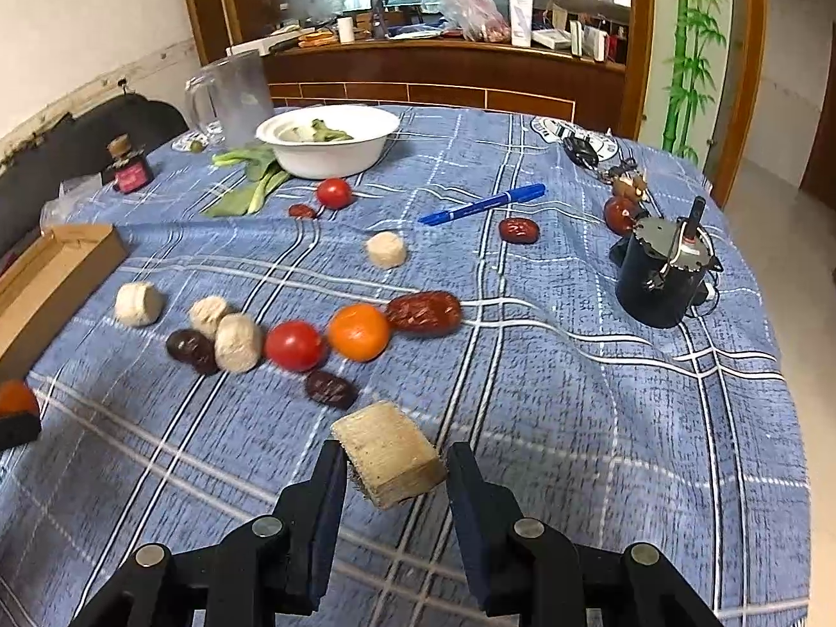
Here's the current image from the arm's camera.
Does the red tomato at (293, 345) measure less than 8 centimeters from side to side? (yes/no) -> Yes
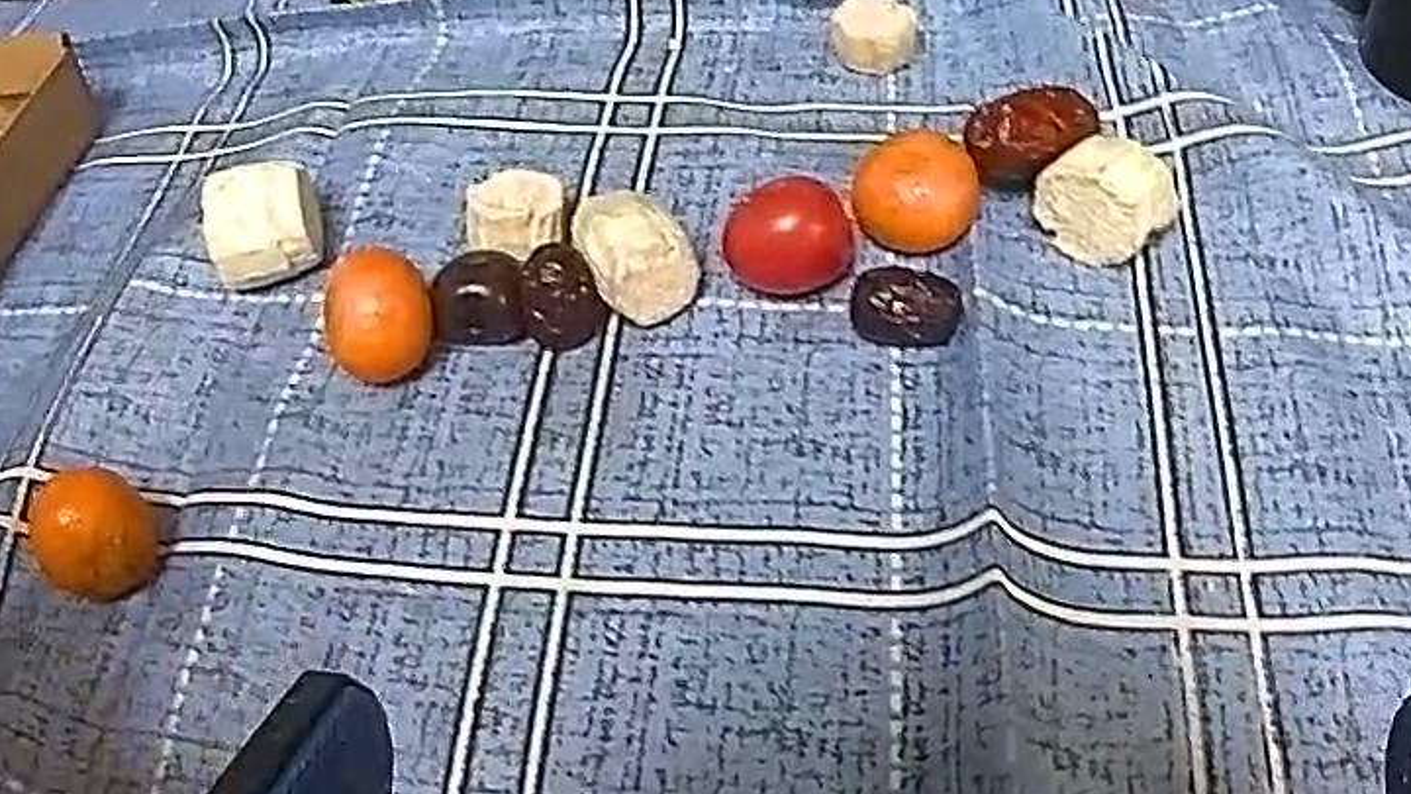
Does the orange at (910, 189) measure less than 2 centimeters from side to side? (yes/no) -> No
